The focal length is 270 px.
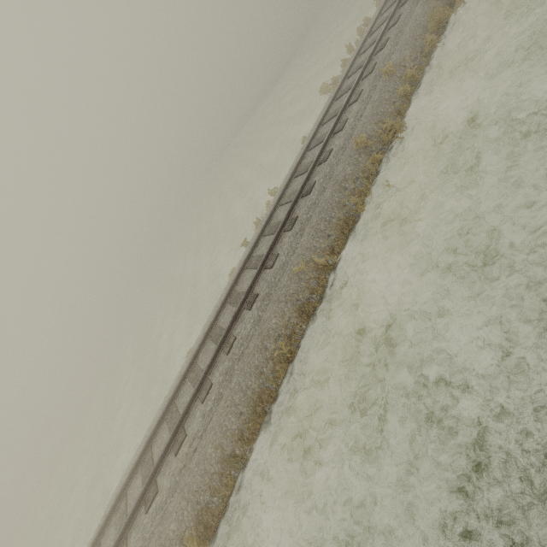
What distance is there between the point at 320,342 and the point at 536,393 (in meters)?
3.95

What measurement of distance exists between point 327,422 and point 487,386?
9.80 feet

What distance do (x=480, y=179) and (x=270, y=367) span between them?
6158 millimetres

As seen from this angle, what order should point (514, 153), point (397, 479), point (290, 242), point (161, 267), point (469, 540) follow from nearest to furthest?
point (469, 540) < point (397, 479) < point (514, 153) < point (290, 242) < point (161, 267)

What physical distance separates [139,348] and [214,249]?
11.8 m

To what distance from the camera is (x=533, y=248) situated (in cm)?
431

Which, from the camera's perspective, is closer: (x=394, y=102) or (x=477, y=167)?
(x=477, y=167)

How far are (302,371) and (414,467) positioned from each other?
2.93 m

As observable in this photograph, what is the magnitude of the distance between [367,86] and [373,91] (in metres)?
0.59

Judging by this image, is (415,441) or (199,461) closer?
(415,441)

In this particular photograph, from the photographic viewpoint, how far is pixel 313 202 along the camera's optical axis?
8641 millimetres

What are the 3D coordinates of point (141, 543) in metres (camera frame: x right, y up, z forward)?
(-3.13, -6.38, 6.47)

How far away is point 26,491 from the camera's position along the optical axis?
34281mm

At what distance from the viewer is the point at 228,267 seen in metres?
16.5

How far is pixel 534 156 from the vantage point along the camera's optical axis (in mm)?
5008

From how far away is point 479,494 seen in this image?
11.2 ft

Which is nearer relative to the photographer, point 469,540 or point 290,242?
point 469,540

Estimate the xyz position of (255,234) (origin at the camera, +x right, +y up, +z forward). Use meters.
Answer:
(-0.81, 1.71, 12.00)

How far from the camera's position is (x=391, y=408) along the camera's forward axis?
479 cm

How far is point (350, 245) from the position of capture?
290 inches

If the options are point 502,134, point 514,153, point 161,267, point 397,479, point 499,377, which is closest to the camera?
point 499,377
